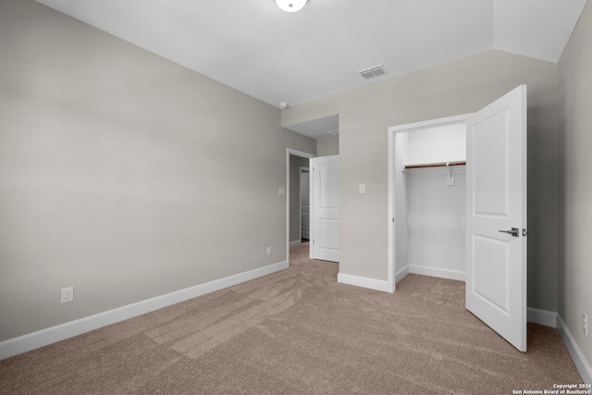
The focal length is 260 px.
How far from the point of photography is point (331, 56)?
2824 mm

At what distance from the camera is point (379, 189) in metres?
3.42

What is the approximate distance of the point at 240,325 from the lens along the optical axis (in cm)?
243

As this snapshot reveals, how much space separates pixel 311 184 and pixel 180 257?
2866mm

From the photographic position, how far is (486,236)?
2.41 meters

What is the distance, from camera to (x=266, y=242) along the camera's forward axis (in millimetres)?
4199

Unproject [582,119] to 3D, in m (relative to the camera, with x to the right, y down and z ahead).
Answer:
(2.00, -0.54, 1.82)

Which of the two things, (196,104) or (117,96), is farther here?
(196,104)

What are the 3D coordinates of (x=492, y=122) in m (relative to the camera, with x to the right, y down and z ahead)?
(1.75, -0.67, 2.32)

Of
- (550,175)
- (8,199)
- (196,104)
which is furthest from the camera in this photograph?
(196,104)

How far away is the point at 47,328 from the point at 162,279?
943 mm

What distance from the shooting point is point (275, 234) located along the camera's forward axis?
4359 millimetres

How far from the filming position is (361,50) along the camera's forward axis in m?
2.70

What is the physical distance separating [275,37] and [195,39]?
2.57 ft

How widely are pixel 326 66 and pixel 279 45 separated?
65cm

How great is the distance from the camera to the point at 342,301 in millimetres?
3035

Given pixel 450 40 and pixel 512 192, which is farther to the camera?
pixel 450 40

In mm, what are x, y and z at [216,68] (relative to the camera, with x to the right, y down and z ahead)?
(-949, -1543, 3129)

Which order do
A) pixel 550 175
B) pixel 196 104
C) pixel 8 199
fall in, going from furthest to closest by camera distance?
pixel 196 104 → pixel 550 175 → pixel 8 199

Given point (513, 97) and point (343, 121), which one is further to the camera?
point (343, 121)

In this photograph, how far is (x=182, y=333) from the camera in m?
2.29

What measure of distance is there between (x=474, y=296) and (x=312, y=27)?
118 inches

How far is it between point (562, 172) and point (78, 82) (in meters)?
4.28
